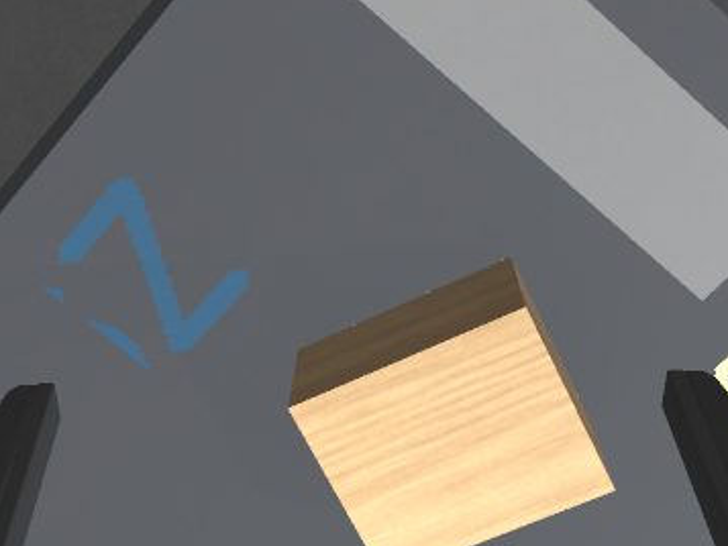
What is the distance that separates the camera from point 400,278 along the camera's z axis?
0.468 feet

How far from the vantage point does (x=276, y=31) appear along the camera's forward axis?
13.2 centimetres

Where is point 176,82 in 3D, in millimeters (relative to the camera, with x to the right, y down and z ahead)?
(-22, -23, 134)

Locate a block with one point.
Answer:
[447,420]

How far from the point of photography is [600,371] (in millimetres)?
147

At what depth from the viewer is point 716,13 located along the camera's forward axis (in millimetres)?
130

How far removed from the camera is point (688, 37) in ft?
0.431

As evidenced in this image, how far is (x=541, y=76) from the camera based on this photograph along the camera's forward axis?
0.437ft

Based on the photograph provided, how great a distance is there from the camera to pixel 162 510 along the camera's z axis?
15.6cm

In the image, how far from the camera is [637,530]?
0.510ft

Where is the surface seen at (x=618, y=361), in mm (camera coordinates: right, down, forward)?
(32, 11, 146)
